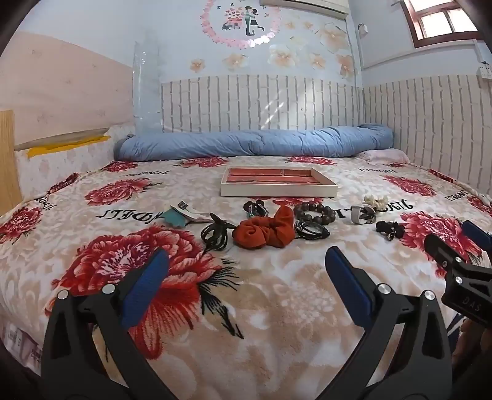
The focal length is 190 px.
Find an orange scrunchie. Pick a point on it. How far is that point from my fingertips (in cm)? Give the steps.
Where the fingertips would meet: pixel (245, 245), depth: about 13.1 cm
Orange scrunchie: pixel (255, 232), depth: about 28.2 cm
Ahead = object depth - fingertip depth = 28.2 - 13.1 = 15.1 cm
Right of the fingertips: about 1.5 cm
Down from the fingertips: about 2.0 cm
Distance = sqrt(ahead^2 + right^2 + down^2) = sqrt(15.1^2 + 1.5^2 + 2.0^2) = 15.3 cm
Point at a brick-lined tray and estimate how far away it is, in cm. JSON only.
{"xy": [269, 175], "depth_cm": 71.4}
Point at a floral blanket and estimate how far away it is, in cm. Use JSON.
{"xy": [236, 322], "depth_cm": 16.1}
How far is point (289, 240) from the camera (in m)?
0.281
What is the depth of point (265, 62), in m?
1.299
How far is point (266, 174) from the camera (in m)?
0.720
